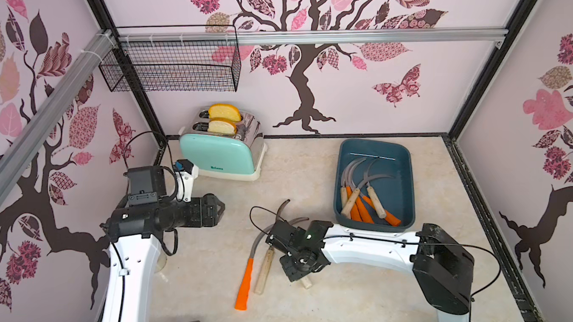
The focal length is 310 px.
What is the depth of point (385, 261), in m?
0.527
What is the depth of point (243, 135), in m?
1.048
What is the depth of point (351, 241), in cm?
56.4
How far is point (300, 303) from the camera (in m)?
0.834
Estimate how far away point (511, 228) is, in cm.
97.7
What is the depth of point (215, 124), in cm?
99.3
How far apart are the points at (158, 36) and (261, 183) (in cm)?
56.6
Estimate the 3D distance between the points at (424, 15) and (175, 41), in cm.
75.0
